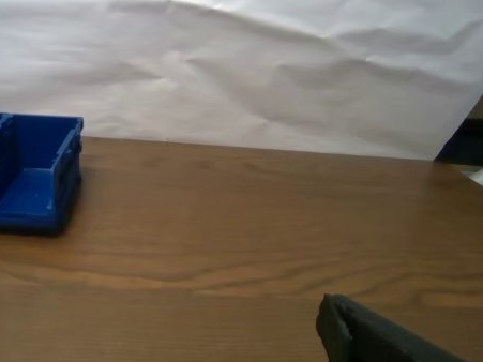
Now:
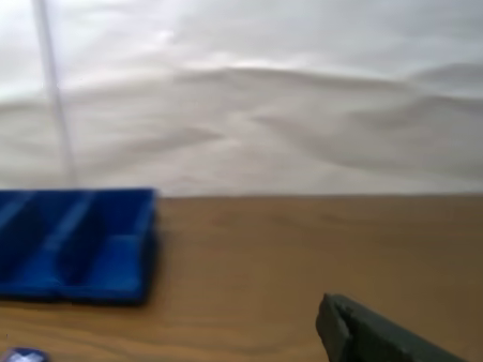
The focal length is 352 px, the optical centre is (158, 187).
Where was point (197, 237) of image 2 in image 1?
[122, 175]
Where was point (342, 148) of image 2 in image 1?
[269, 101]
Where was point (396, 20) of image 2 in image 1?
out of view
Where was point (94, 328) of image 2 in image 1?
[0, 254]
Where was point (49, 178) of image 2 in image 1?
out of view
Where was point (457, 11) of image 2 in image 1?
out of view
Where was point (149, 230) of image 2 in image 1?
[73, 160]
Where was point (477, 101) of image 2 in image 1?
[387, 69]
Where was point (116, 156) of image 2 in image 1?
[39, 86]
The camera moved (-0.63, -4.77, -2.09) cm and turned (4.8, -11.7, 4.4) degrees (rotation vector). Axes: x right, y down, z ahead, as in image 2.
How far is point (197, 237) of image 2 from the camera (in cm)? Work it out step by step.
Same point in image 1: (122, 175)
Lens distortion: small
Without the rotation = (122, 175) rotated by (-4.8, 11.7, -4.4) degrees = (194, 205)
Shift in y = 205 - 237 = -32 px
Pixels from centre = 205 - 187 = 18 px
Depth = (focal length · move down - pixels from centre · move ahead) / shift = (352 · (-4.77) - 18 · (-2.09)) / (-32) = (-1679.04 - (-37.62)) / (-32) = -1641.42 / (-32) = 51.3 cm
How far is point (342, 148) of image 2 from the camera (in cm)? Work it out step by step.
Same point in image 1: (269, 101)
Lens distortion: small
Without the rotation = (269, 101) rotated by (-4.8, 11.7, -4.4) degrees = (345, 114)
Shift in y = 114 - 148 = -34 px
Pixels from centre = 114 - 187 = -73 px
Depth = (focal length · move down - pixels from centre · move ahead) / shift = (352 · (-4.77) - (-73) · (-2.09)) / (-34) = (-1679.04 - 152.57) / (-34) = -1831.61 / (-34) = 53.9 cm
